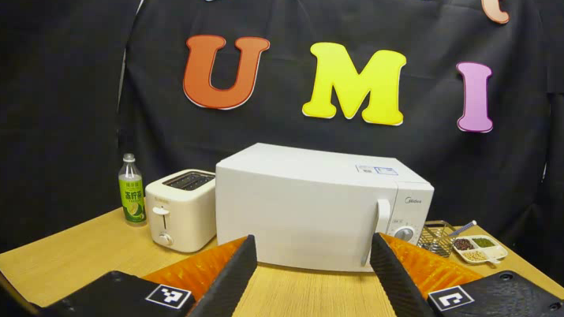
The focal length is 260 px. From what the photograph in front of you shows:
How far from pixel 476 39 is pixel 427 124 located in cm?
48.3

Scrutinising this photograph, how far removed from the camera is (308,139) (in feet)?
2.726

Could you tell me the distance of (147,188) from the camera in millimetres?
455

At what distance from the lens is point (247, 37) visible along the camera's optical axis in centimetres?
77.8

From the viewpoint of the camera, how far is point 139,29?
2.537 feet

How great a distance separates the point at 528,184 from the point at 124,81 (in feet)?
5.841

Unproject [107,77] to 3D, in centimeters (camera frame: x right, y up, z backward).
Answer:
(-66.3, 30.0, -72.4)

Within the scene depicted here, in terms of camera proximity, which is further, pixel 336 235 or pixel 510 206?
pixel 510 206

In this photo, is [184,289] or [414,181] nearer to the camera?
[184,289]

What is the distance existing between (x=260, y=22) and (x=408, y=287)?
0.922 metres

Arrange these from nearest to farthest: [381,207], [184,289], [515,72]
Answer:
[184,289]
[381,207]
[515,72]

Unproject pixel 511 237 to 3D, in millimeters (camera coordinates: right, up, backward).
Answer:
(1053, -497, -772)

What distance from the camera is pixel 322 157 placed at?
636mm

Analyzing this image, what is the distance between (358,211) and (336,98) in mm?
503

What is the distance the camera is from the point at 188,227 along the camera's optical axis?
0.467 metres

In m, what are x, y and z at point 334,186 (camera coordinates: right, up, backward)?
(0.088, -0.055, -0.418)

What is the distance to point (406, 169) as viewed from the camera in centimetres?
53.7

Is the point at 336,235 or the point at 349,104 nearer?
the point at 336,235

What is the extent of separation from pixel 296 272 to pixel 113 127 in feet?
2.751

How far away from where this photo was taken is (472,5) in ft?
2.045

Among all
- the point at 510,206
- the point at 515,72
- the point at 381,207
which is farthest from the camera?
the point at 510,206

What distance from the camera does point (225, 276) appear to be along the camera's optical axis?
106 mm

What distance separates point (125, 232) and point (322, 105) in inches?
28.60
